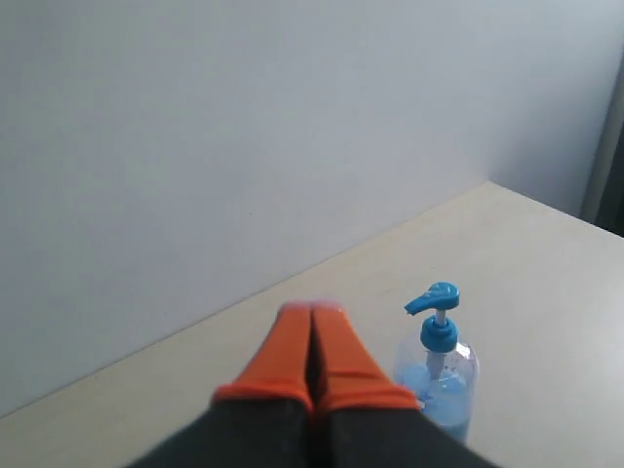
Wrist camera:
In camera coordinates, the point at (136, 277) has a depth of 67.9 centimetres.
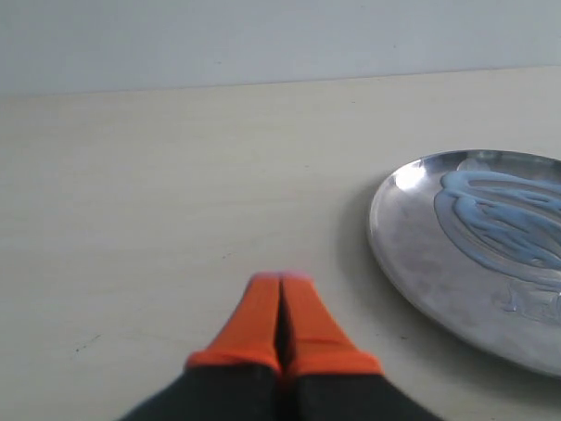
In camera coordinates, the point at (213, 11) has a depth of 56.2 centimetres.
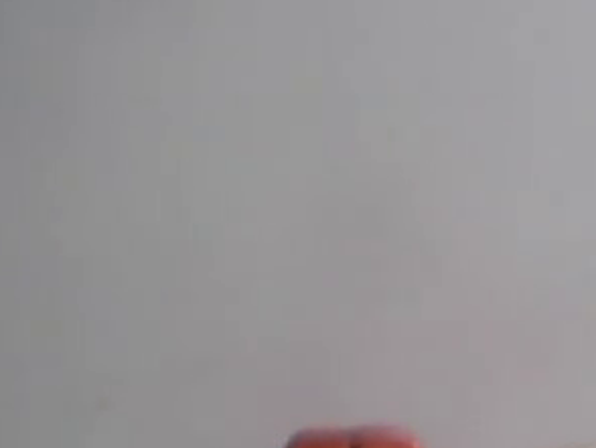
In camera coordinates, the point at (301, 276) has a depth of 77.7 centimetres.
